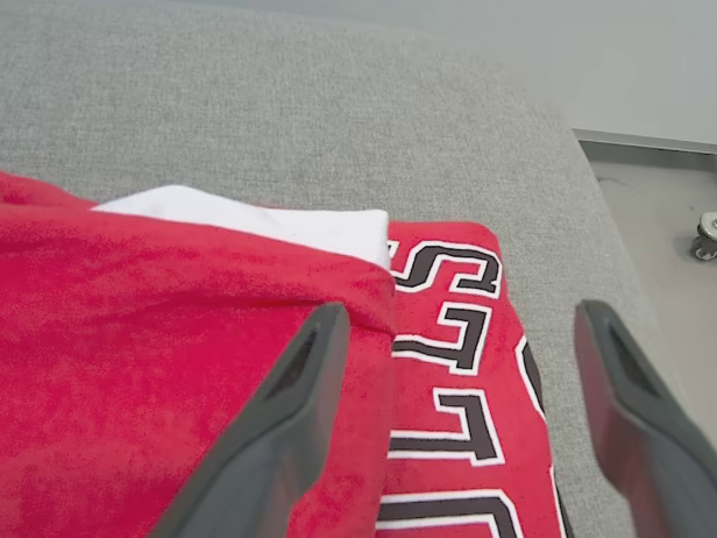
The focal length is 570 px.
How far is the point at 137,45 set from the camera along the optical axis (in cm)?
31.1

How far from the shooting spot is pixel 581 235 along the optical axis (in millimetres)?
277

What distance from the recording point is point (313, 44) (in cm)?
33.8

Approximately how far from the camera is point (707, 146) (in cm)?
77.8

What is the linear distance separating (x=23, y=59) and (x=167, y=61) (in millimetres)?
62

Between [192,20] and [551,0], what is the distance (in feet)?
1.40

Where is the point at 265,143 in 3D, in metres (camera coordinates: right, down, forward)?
(-0.042, -0.058, 0.276)

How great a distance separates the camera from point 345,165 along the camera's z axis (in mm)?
276

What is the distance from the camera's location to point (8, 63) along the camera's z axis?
0.939 ft

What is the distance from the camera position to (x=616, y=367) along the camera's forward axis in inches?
3.18

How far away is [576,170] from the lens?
0.31 meters

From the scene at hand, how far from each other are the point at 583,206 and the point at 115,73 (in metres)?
0.24

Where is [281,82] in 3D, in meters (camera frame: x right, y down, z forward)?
(-0.040, -0.097, 0.309)

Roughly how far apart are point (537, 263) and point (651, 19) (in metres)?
0.52

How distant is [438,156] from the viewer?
11.45 inches

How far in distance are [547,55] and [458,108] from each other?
16.06 inches

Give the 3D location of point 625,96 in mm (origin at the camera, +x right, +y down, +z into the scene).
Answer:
(345, -226, 700)
